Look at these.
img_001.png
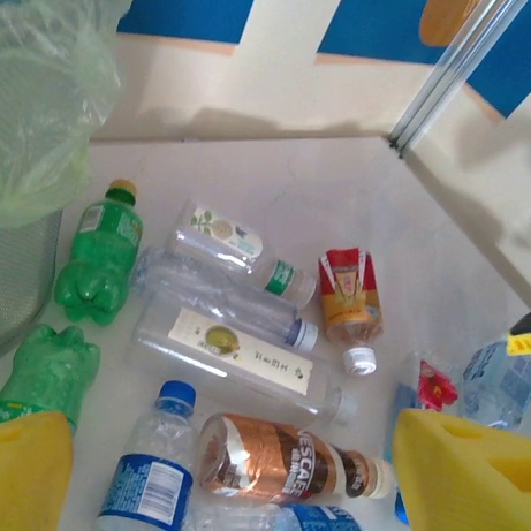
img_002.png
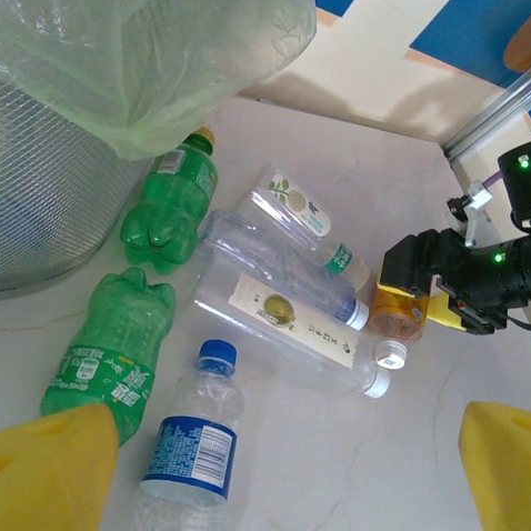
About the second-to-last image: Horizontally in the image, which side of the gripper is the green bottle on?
left
